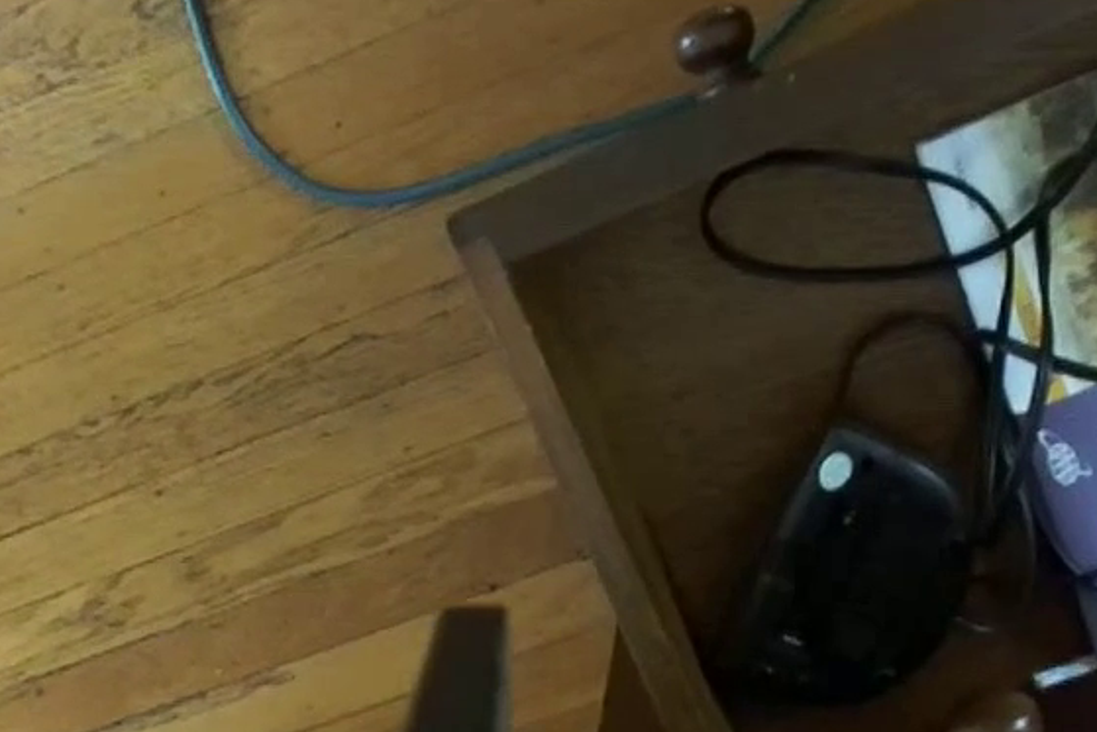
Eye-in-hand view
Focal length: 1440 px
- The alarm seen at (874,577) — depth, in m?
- About 0.476 m from the camera.
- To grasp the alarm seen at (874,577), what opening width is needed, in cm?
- It measures about 6.7 cm.
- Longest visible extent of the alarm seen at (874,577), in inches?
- Approximately 3.8 in.
